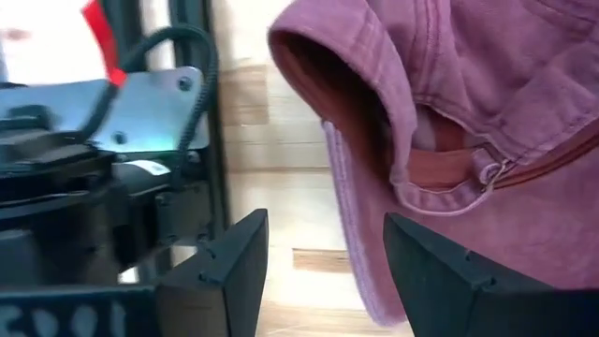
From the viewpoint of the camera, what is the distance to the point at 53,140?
0.128 meters

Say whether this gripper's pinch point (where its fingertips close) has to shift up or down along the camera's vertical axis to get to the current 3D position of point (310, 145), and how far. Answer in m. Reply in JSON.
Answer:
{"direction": "up", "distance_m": 0.036}

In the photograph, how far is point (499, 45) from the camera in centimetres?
15.7

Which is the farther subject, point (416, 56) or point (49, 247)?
point (416, 56)

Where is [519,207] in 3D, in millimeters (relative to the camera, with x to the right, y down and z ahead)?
(125, 21, 172)

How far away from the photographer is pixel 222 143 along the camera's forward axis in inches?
8.27

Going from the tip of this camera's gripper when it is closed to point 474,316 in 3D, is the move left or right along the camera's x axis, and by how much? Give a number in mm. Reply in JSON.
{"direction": "right", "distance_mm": 24}

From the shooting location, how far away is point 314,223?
0.688 ft

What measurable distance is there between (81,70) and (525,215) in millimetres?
319

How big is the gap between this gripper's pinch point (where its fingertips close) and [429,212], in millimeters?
83

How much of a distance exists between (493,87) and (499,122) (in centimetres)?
1.9

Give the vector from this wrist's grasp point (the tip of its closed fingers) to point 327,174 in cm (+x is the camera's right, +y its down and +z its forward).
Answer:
(0.6, -1.7, 9.2)

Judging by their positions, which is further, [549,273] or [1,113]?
[1,113]

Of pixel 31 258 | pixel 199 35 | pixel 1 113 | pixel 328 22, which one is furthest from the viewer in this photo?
pixel 1 113

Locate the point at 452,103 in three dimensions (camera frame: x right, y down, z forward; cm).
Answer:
(8.2, -3.7, 16.5)

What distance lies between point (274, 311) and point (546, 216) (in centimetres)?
18.9

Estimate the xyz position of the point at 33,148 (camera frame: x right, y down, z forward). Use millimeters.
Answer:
(-99, -8, 110)

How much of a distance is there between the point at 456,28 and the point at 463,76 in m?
0.026

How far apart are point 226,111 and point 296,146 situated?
0.181ft

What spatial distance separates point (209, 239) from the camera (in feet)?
0.670

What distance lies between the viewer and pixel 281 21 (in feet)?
0.329

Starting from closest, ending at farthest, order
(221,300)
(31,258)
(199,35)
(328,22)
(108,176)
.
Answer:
(221,300), (31,258), (328,22), (108,176), (199,35)

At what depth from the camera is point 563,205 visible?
166 millimetres

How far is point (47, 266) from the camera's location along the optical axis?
0.087m

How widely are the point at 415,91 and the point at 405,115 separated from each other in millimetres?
48

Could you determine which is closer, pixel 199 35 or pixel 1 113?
pixel 199 35

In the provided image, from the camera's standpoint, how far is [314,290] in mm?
219
